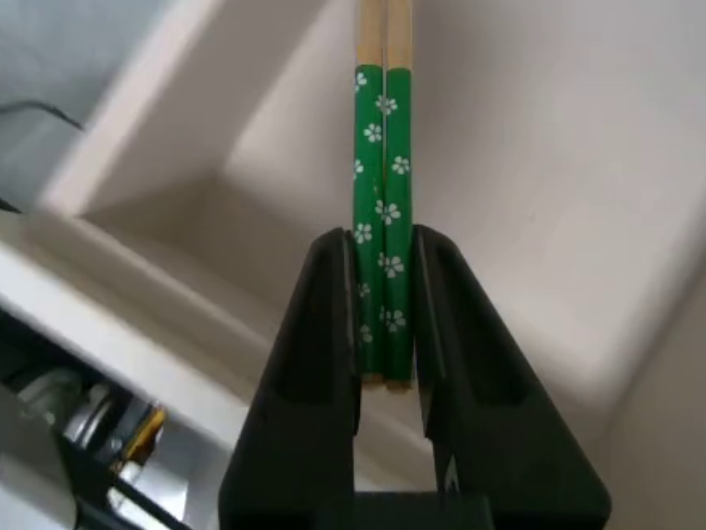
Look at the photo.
With the surface at (647, 365) set to zero depth, the surface at (63, 49) sits at 387 millimeters.
In this image, the depth of the surface at (516, 130) is roughly 378 millimeters.
Of the surface at (176, 393) and the surface at (104, 172), the lower depth value goes to the surface at (176, 393).
The scene depth at the surface at (542, 97) is 380 millimeters.
The surface at (645, 372) has a depth from the camera of 356 millimeters.
A straight line from the surface at (647, 365) to the surface at (63, 49) would be 822 millimeters long.
